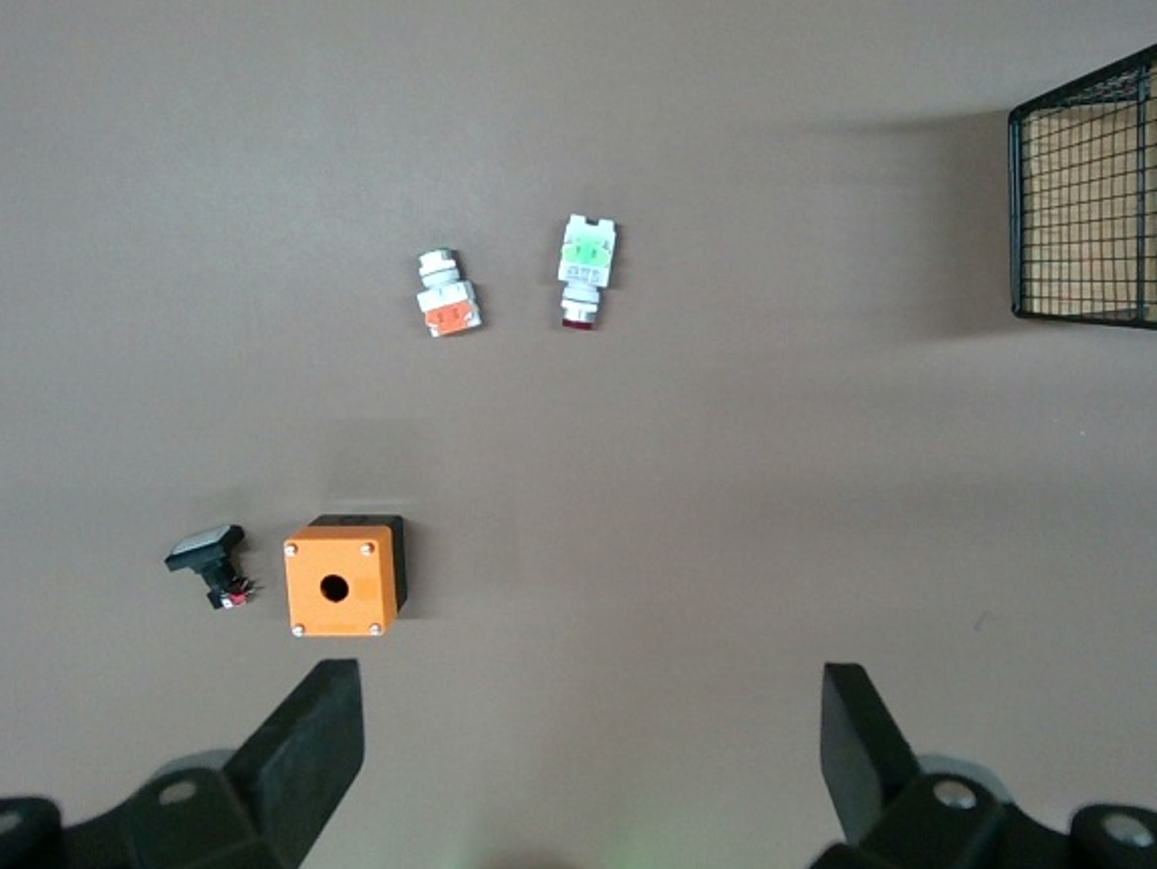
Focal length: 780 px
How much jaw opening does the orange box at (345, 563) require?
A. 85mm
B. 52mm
A. 85mm

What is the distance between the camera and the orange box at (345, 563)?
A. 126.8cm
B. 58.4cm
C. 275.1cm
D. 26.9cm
B. 58.4cm

